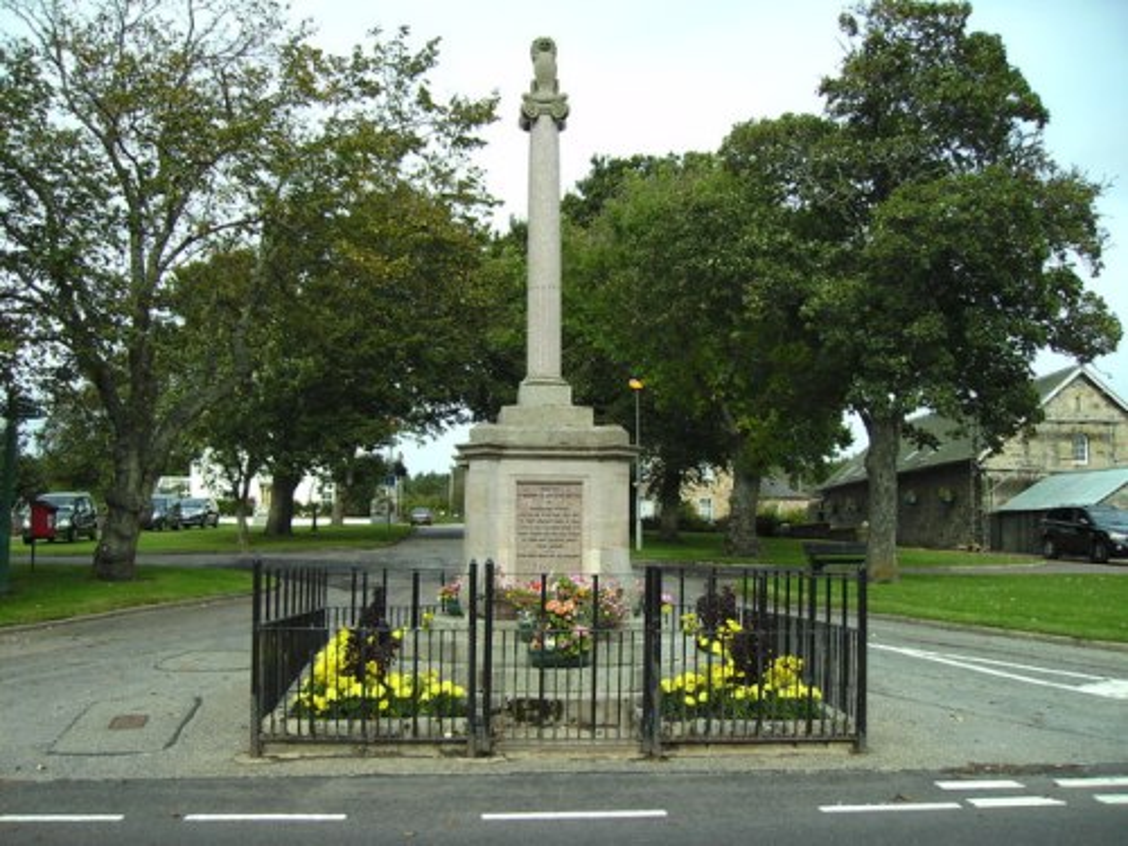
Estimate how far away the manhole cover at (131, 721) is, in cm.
986.7
